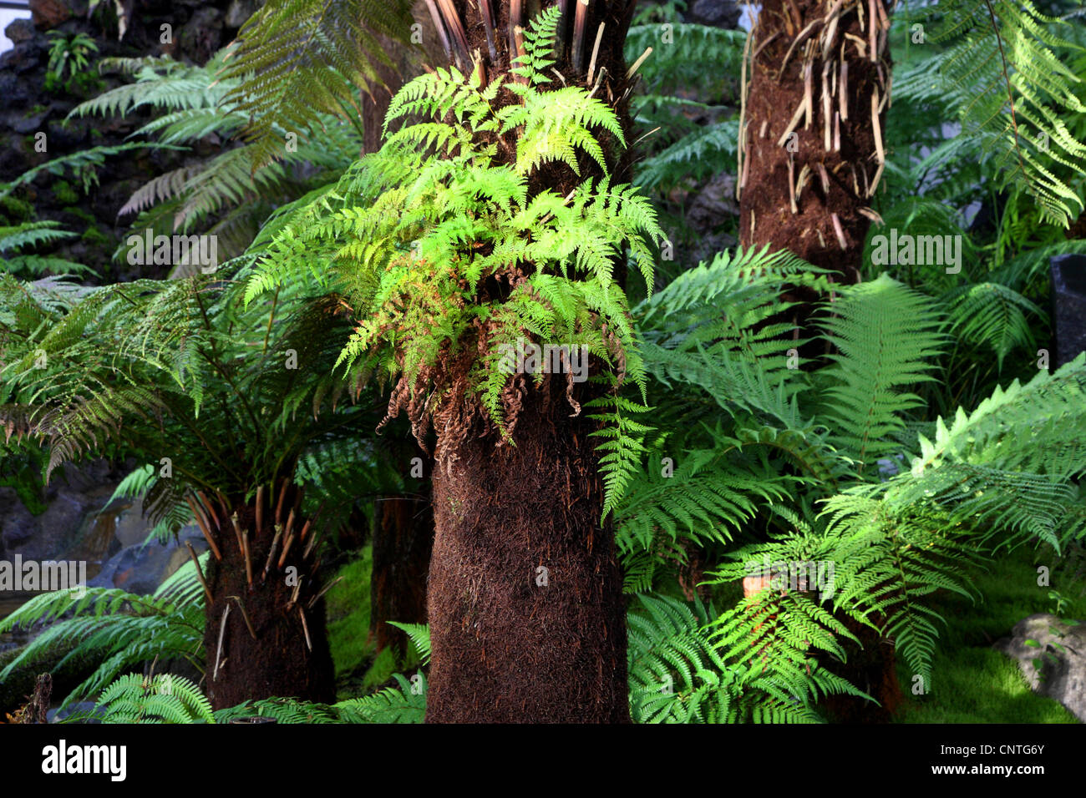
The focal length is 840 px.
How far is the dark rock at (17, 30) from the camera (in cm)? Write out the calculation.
Opposite edges: (0, 32), (34, 32)
Physical size ≈ 27.6 cm
Size in the image = 34 − 0 = 34 px
Distance from the camera = focal length × physical size ÷ size in the image = 840 × 27.6 ÷ 34 = 681.9 cm
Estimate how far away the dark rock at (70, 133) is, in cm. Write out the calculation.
Opposite edges: (48, 135), (90, 135)
Physical size ≈ 33.2 cm
Size in the image = 90 − 48 = 42 px
Distance from the camera = focal length × physical size ÷ size in the image = 840 × 33.2 ÷ 42 = 664.0 cm
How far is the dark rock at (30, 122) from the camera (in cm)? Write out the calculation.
Opposite edges: (7, 123), (46, 119)
Physical size ≈ 30.5 cm
Size in the image = √((46 − 7)² + (123 − 119)²) = 39 px
Distance from the camera = focal length × physical size ÷ size in the image = 840 × 30.5 ÷ 39 = 656.9 cm
